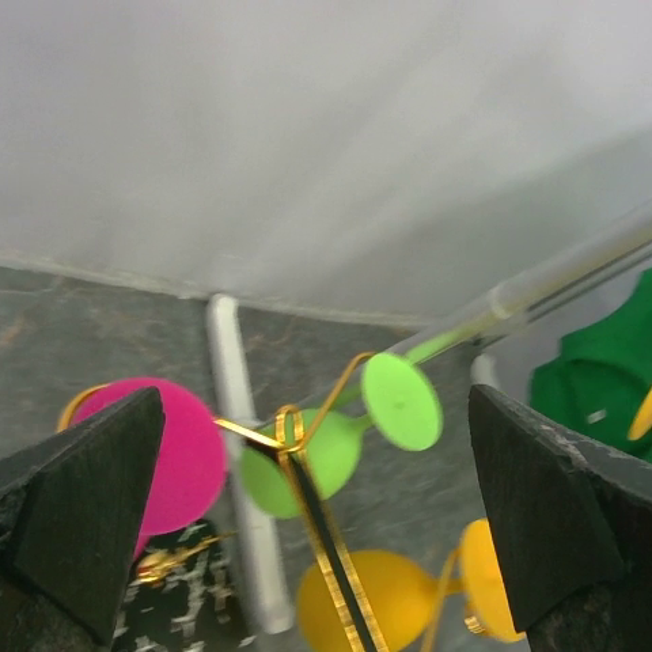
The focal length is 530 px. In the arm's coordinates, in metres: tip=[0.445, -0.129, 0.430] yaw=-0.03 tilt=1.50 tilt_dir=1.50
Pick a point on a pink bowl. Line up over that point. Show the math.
Pink bowl: pixel (193, 465)
Going straight down, the gripper lands at: (38, 591)
Error right in the picture ≈ 0.015 m
Error up in the picture ≈ 0.022 m
Picture right, in the arm's axes = (cos(yaw), sin(yaw)) = (cos(-0.03), sin(-0.03)) = (1.000, -0.030)
Picture up, in the arm's axes = (-sin(yaw), cos(yaw)) = (0.030, 1.000)
Move = error right × picture right + error up × picture up = 0.015 × (1.000, -0.030) + 0.022 × (0.030, 1.000) = (0.016, 0.022) m
Goal = tip + move = (0.445, -0.129) + (0.016, 0.022) = (0.461, -0.107) m
Distance to move = √(0.016² + 0.022²) = 0.027 m
Already lined up (within 0.02 m)? 0.027 ≥ 0.02, so no
